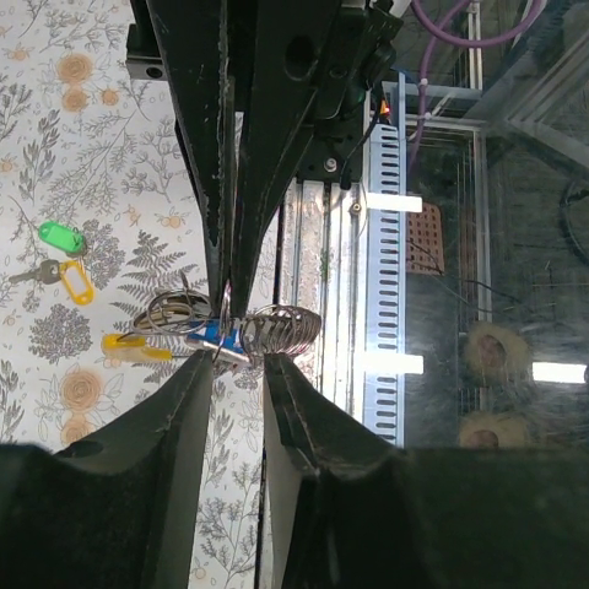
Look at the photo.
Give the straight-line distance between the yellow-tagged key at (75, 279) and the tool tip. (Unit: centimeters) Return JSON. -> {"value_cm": 38}
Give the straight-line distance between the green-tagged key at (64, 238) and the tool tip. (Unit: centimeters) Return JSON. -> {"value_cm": 39}
